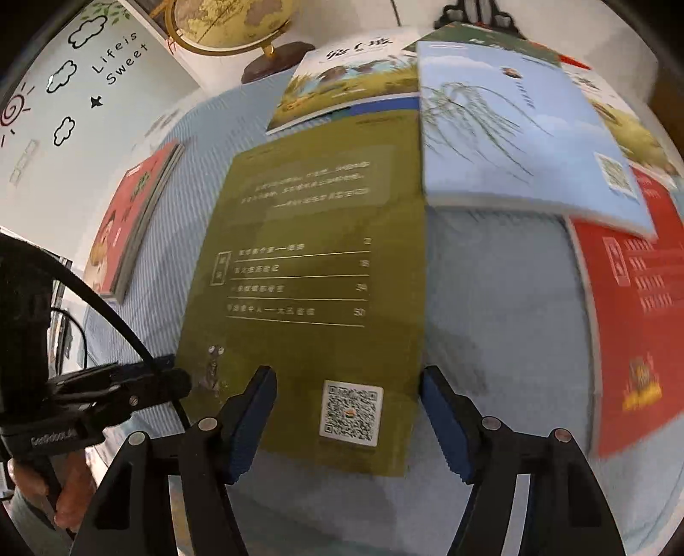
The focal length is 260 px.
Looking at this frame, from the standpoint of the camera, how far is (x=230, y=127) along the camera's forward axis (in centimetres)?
24.6

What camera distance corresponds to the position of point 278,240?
0.164 m

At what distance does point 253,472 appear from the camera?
0.135m

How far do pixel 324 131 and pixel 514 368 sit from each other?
0.209 metres

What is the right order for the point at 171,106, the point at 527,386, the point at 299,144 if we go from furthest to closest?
1. the point at 171,106
2. the point at 299,144
3. the point at 527,386

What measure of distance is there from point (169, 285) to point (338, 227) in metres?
0.164

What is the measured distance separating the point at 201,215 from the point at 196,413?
17.0 centimetres

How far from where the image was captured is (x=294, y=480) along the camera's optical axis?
12.6cm

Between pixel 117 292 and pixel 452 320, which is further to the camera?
pixel 117 292

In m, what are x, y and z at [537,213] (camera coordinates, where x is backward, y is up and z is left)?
(-0.121, 0.053, -0.117)

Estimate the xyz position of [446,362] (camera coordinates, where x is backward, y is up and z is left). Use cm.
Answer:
(-11.9, -3.0, -4.9)

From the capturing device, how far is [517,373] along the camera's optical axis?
106 millimetres

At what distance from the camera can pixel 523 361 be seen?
0.349 feet

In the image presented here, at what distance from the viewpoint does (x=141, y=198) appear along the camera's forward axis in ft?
0.816

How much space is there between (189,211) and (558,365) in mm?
315

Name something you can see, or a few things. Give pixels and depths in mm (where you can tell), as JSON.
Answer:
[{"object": "red book", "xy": [632, 321]}, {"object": "globe", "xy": [231, 21]}, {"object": "landscape-cover book", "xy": [346, 86], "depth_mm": 187}, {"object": "olive-green book", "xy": [308, 278], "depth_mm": 150}, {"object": "pale blue willow book", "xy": [513, 128], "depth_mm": 118}]

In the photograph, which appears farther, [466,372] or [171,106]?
[171,106]

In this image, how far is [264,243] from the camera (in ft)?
0.551
